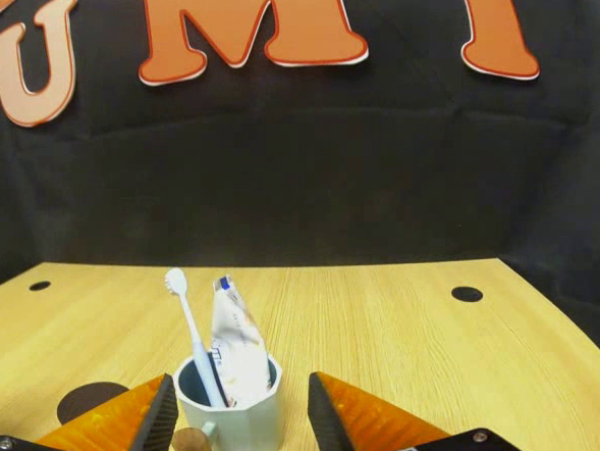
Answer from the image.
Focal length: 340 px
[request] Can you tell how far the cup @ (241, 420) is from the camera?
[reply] 17.3 centimetres from the camera.
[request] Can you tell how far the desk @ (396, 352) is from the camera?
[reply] 33.4 centimetres from the camera.
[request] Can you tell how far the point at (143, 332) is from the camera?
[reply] 38.9 centimetres from the camera.
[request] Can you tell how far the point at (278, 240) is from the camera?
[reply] 60.9 centimetres from the camera.
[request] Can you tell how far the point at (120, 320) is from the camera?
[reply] 42.0 centimetres from the camera.
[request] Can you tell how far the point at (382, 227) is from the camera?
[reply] 57.9 centimetres from the camera.
